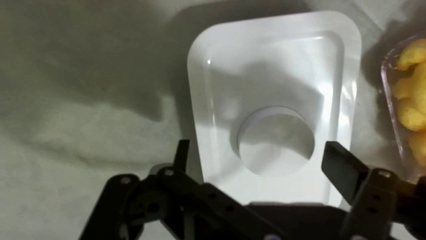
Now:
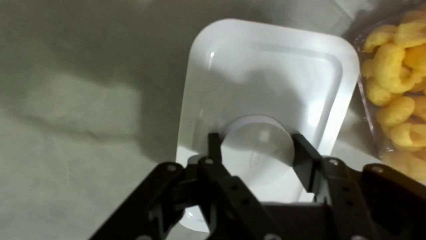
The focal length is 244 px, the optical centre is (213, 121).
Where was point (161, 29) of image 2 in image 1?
[162, 44]
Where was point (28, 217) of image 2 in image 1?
out of view
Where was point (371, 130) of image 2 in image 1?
[401, 153]
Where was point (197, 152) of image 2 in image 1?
hidden
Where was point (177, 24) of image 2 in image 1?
[180, 38]
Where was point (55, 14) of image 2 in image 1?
[40, 28]
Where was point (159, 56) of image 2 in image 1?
[160, 74]
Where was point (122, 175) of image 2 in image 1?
hidden
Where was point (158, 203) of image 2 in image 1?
on the gripper
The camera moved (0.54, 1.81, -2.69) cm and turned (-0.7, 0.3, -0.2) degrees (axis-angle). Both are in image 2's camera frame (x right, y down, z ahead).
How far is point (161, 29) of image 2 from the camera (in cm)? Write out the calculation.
In image 1: (162, 44)
Lens distortion: small
Corrected for the turn = (162, 44) rotated by (0.7, -0.3, 0.2) degrees = (161, 40)
Parallax in y = 40 - 29 = 11 px
Pixels from centre = 40 - 121 = -81 px
Depth = (focal length * move down - pixels from centre * move ahead) / parallax = (244 * 1.81 - (-81) * (-2.69)) / 11 = (441.64 - 217.89) / 11 = 223.75 / 11 = 20.3 cm
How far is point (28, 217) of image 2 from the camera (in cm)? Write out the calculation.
In image 1: out of view, so can't triangulate
Depth ~ 28.7 cm
